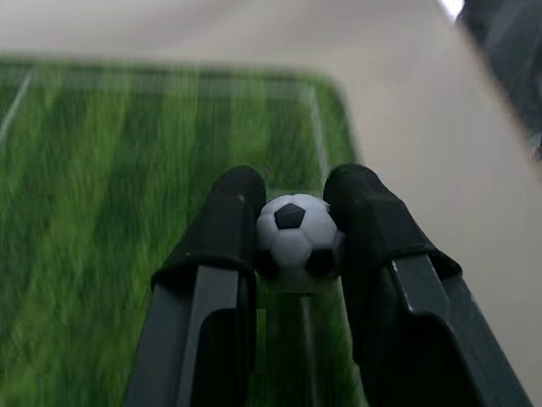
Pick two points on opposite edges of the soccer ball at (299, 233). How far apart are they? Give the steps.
Real size ~ 2.1 cm
Edges: (296, 292), (302, 194)
Size in the image = sqrt((302 - 296)**2 + (292 - 194)**2) = 98 px
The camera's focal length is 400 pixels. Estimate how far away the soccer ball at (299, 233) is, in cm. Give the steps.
Depth = focal length * real size / size in the image = 400 * 2.1 / 98 = 8.6 cm
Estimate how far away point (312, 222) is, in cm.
8.3
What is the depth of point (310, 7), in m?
0.218
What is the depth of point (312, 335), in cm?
10.8
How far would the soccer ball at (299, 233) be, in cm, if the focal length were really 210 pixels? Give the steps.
Depth = focal length * real size / size in the image = 210 * 2.1 / 98 = 4.5 cm
